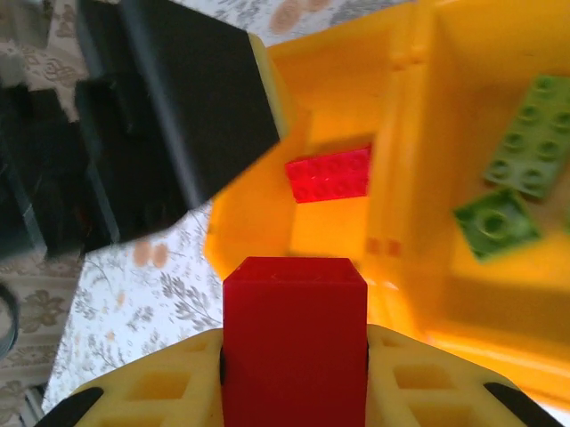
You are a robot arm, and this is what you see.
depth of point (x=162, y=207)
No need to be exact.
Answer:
0.10 m
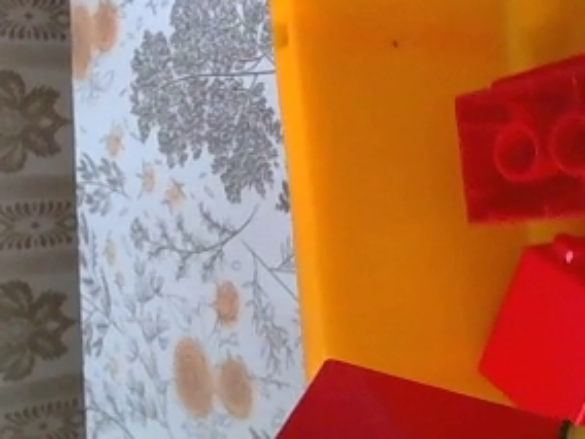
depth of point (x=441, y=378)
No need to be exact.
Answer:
0.21 m
